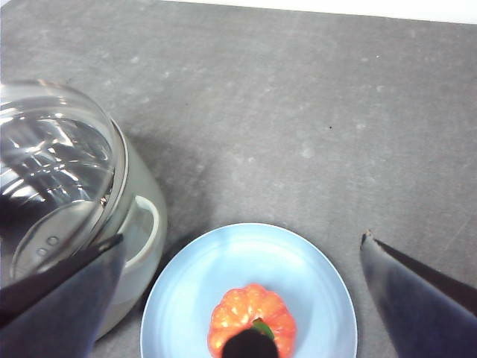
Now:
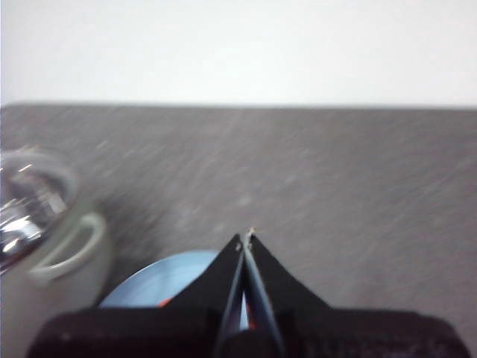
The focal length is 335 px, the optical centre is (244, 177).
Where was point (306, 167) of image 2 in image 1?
[383, 109]
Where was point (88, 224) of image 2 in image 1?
[144, 205]
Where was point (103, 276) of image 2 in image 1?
[158, 249]
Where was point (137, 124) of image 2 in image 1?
[174, 30]
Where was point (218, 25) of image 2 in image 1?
out of view
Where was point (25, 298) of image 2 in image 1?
hidden
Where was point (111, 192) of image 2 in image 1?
[152, 126]
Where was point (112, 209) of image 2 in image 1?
[156, 150]
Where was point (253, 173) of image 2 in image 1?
[317, 113]
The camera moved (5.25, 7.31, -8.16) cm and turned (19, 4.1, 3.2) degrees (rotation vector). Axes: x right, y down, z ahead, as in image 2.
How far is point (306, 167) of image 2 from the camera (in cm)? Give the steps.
Same point in image 1: (383, 109)
Lens distortion: small
Without the rotation = (383, 109) rotated by (-19, -4.1, -3.2) degrees = (353, 215)
Shift in y = 215 − 167 = 48 px
Pixels from centre = 215 − 177 = 38 px
Depth = (focal length × move down − pixels from centre × move ahead) / shift = (335 × 7.31 − 38 × (-8.16)) / 48 = (2448.85 − (-310.08)) / 48 = 2758.93 / 48 = 57.5 cm
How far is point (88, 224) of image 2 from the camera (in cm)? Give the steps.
Same point in image 1: (144, 205)
Lens distortion: small
Without the rotation = (144, 205) rotated by (-19, -4.1, -3.2) degrees = (112, 334)
Shift in y = 334 − 224 = 110 px
Pixels from centre = 334 − 177 = 157 px
Depth = (focal length × move down − pixels from centre × move ahead) / shift = (335 × 7.31 − 157 × (-8.16)) / 110 = (2448.85 − (-1281.12)) / 110 = 3729.97 / 110 = 33.9 cm
